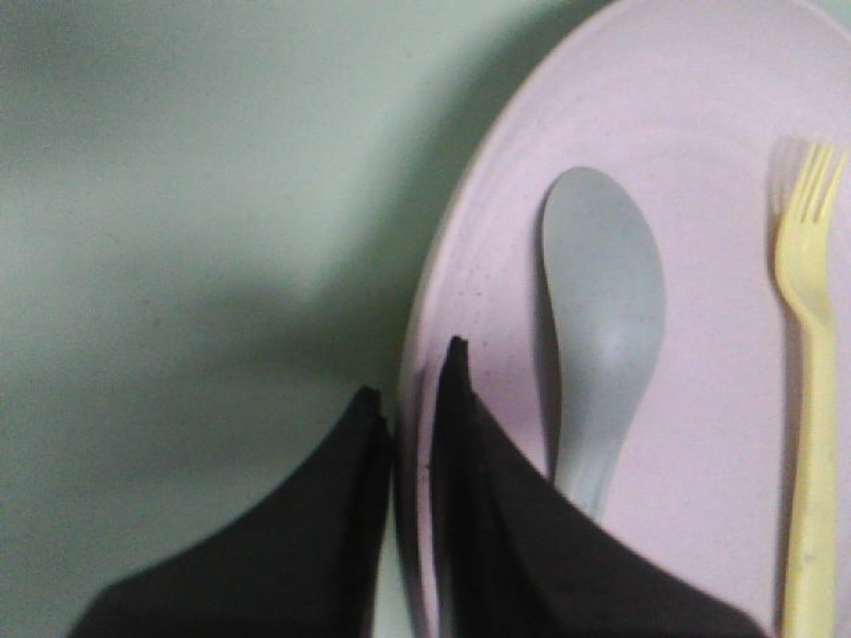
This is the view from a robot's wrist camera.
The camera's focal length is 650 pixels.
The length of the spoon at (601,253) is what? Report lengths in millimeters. roughly 78 mm
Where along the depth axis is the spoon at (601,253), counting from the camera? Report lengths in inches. roughly 6.6 in
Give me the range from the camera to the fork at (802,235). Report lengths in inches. roughly 8.1 in
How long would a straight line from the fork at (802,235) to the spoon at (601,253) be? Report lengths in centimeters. roughly 8.3 cm
